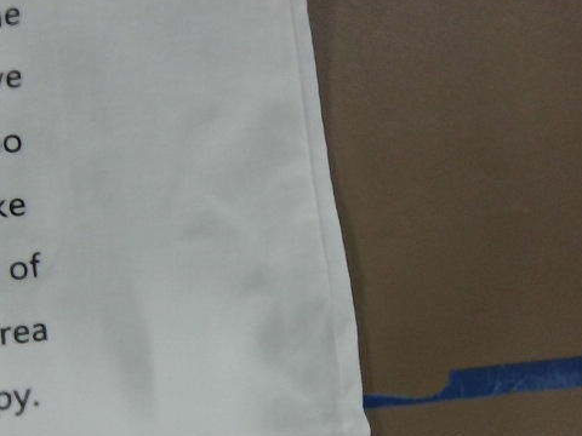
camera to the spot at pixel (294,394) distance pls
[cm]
Approximately 18.9 cm.

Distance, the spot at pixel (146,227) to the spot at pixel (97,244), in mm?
Around 18 mm.

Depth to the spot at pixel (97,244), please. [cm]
About 19.4 cm.

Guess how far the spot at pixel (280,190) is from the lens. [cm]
I'd say 19.0 cm.

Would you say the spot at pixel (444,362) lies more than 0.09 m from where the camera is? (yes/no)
yes

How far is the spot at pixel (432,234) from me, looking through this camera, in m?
0.189 m, roughly.

